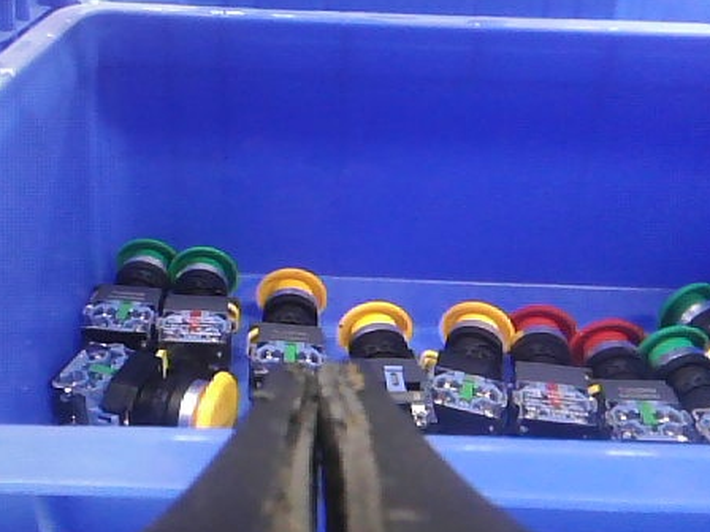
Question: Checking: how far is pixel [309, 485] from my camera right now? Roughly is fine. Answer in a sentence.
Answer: The camera sees pixel [309, 485] at a depth of 9 centimeters.

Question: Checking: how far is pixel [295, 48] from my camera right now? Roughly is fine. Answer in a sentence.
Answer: The camera sees pixel [295, 48] at a depth of 40 centimeters.

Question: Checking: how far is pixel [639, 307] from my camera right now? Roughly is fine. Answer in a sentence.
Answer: The camera sees pixel [639, 307] at a depth of 47 centimeters.

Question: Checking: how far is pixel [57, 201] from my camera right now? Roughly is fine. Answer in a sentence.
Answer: The camera sees pixel [57, 201] at a depth of 35 centimeters.

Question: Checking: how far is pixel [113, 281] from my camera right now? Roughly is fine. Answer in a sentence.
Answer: The camera sees pixel [113, 281] at a depth of 42 centimeters.

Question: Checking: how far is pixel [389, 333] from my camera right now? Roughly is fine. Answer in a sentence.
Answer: The camera sees pixel [389, 333] at a depth of 38 centimeters.

